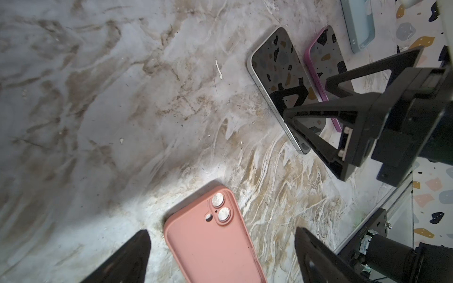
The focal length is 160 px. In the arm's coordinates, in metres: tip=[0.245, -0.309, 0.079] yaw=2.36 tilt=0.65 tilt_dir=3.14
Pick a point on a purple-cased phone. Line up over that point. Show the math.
Purple-cased phone: pixel (323, 57)
Spot straight below the gripper: (189, 204)
Gap right in the picture ≈ 0.192 m
Gap up in the picture ≈ 0.169 m
Picture right, in the arm's axes = (cos(yaw), sin(yaw)) = (cos(2.36), sin(2.36)) = (-0.710, 0.704)
Picture up, in the arm's axes = (-sin(yaw), cos(yaw)) = (-0.704, -0.710)
Move = gap right × picture right + gap up × picture up = 0.192 × (-0.710, 0.704) + 0.169 × (-0.704, -0.710) = (-0.255, 0.015) m
New position = tip + move = (0.245, -0.309) + (-0.255, 0.015) = (-0.010, -0.294) m
Length of the move = √((-0.255)² + 0.015²) = 0.255 m
Lined up already (within 0.02 m)? 0.255 ≥ 0.02, so no
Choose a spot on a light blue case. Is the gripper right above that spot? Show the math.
Light blue case: pixel (357, 12)
Spot straight below the gripper: (189, 204)
Gap right in the picture ≈ 0.281 m
Gap up in the picture ≈ 0.258 m
Picture right, in the arm's axes = (cos(yaw), sin(yaw)) = (cos(2.36), sin(2.36)) = (-0.710, 0.704)
Picture up, in the arm's axes = (-sin(yaw), cos(yaw)) = (-0.704, -0.710)
Move = gap right × picture right + gap up × picture up = 0.281 × (-0.710, 0.704) + 0.258 × (-0.704, -0.710) = (-0.381, 0.015) m
New position = tip + move = (0.245, -0.309) + (-0.381, 0.015) = (-0.136, -0.294) m
Length of the move = √((-0.381)² + 0.015²) = 0.381 m
Lined up (within 0.02 m)? 0.381 ≥ 0.02, so no
